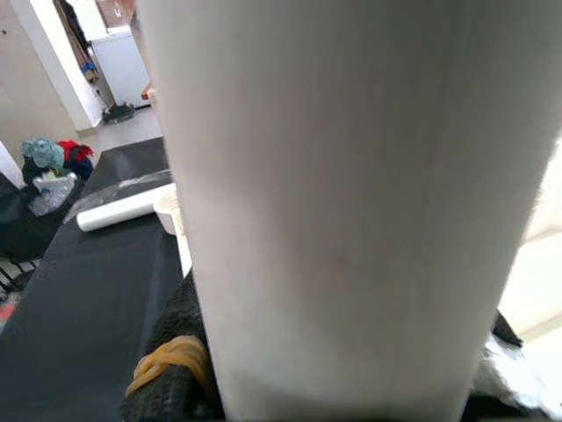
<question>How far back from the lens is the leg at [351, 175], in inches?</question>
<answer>1.4 in</answer>
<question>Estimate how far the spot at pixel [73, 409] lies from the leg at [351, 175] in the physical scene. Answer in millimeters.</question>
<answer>345 mm</answer>
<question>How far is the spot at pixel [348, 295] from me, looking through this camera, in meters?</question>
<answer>0.040 m</answer>
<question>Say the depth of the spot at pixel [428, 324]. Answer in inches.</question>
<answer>1.6 in</answer>
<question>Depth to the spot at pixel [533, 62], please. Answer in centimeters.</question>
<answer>3.2 cm</answer>
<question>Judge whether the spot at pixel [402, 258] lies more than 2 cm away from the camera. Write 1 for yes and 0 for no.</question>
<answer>1</answer>
